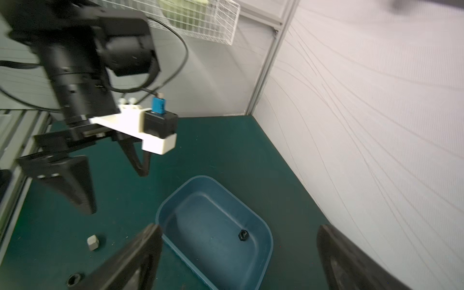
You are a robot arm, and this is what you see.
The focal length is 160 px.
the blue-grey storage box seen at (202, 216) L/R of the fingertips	left
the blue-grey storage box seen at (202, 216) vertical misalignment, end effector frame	down 268 mm
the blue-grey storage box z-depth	427 mm
